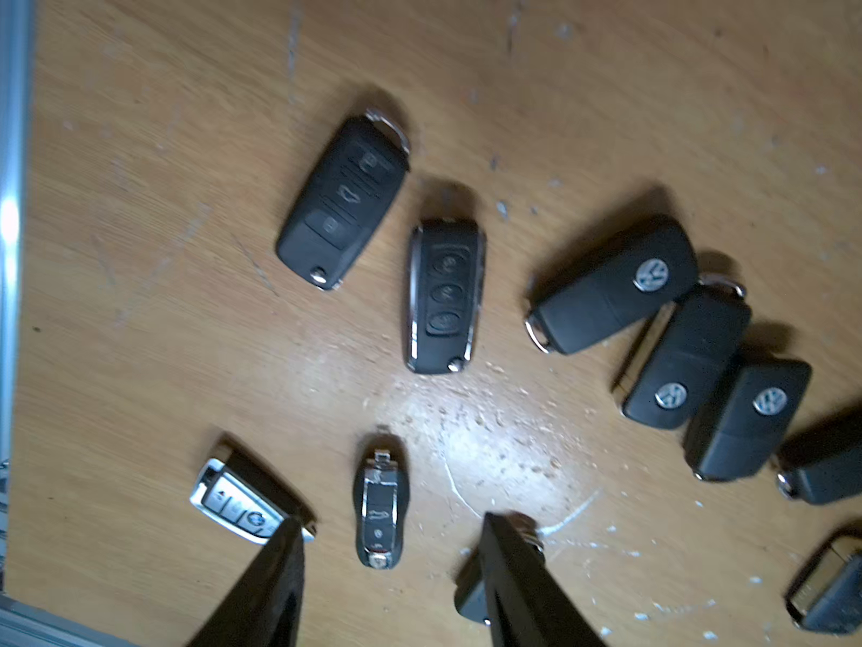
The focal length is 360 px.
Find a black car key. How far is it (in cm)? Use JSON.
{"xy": [358, 174], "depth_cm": 14.2}
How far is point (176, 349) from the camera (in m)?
0.192
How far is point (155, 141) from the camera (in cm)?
15.7
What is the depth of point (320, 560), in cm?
24.2
